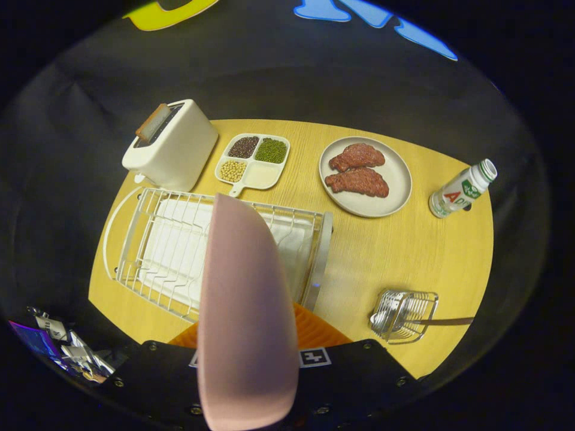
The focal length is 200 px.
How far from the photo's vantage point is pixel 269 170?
1.422ft

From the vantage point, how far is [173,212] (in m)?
0.406

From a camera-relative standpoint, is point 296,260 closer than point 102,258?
Yes

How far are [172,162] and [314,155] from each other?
32.1 cm

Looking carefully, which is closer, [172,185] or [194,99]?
[172,185]

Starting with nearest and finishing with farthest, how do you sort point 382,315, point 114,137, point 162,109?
point 382,315
point 162,109
point 114,137

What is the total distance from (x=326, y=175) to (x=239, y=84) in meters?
0.383

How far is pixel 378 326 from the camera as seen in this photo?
0.258 meters

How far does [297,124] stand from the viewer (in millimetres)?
499

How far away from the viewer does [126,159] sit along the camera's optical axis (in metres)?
0.300

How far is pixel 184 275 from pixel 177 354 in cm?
36.1

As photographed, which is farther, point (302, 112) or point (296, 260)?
point (302, 112)

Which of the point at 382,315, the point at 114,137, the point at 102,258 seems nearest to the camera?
the point at 382,315

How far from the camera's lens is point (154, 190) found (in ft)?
1.195

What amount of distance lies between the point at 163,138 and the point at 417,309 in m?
0.580

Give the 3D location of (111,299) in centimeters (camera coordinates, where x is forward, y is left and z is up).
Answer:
(35.5, 52.1, -28.9)

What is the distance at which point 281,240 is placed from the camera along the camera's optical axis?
0.360m

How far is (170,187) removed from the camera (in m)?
0.382

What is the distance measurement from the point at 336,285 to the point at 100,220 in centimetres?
112.5

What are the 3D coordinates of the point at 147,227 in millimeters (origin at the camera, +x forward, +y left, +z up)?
(385, 335, -31)

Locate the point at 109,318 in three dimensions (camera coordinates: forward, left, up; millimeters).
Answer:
(329, 538, -370)

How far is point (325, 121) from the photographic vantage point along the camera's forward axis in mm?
503

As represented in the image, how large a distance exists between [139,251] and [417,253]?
62.3cm
